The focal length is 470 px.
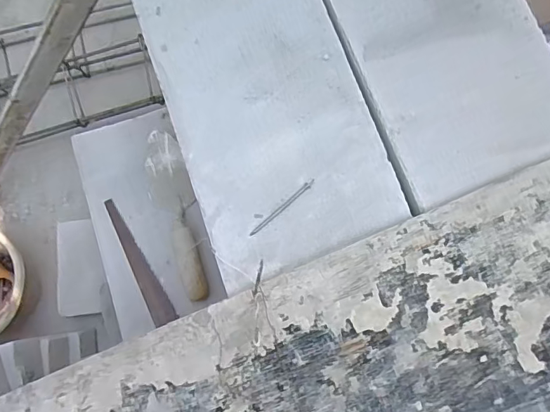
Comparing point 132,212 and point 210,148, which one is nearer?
point 210,148

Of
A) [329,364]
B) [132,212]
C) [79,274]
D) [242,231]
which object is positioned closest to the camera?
[329,364]

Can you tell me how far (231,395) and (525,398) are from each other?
0.854 feet

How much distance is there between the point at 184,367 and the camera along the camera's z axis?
0.424 m

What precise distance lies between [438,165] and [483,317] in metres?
0.151

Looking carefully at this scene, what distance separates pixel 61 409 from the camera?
41.9 cm

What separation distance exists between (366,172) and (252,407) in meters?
0.247

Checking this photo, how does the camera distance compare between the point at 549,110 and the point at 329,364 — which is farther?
the point at 549,110

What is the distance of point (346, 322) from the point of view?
1.397ft

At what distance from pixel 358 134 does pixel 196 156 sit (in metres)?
0.167

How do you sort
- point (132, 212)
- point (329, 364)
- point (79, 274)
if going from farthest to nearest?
point (79, 274), point (132, 212), point (329, 364)

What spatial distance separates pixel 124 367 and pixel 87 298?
65.3cm

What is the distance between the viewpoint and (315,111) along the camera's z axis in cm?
48.4

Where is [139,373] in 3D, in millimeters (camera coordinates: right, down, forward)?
(-121, 150, 423)

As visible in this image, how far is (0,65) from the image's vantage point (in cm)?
110.8

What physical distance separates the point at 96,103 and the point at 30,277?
0.435m

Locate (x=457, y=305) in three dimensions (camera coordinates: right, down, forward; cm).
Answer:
(16.7, 9.1, 42.5)

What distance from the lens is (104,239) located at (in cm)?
76.7

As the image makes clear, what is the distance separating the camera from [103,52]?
3.672 feet

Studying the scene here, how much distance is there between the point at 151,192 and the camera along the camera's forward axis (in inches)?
30.33

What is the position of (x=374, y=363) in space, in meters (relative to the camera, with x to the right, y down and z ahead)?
(0.090, 0.142, 0.419)

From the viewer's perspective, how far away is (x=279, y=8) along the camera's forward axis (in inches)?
20.09
